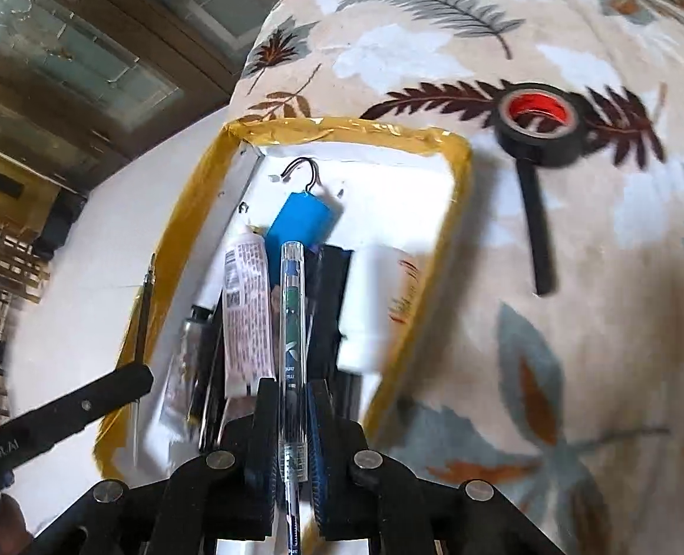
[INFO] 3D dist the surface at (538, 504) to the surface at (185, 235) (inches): 11
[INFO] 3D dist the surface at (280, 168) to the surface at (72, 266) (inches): 84
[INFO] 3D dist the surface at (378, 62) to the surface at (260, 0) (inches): 38
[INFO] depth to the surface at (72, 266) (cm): 174
